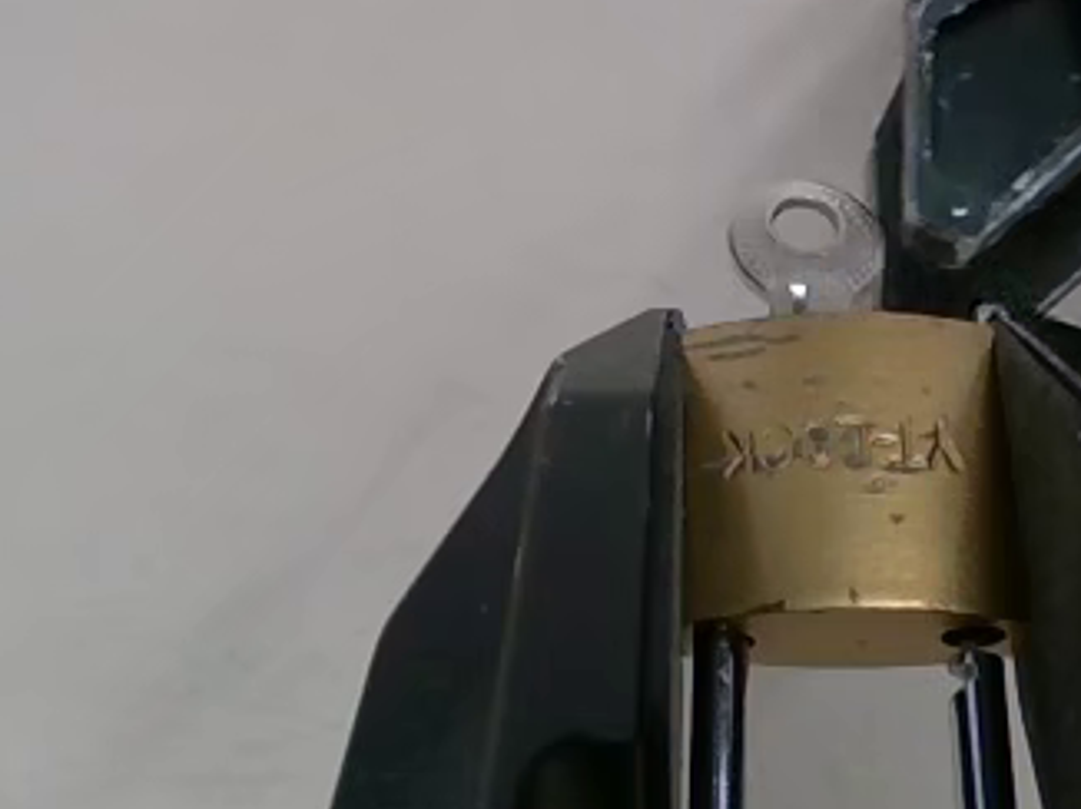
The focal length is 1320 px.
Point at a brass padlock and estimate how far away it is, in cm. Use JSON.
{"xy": [840, 432], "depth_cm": 8.8}
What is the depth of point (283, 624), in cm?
20.5
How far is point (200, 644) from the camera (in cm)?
20.4
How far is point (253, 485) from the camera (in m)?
0.219
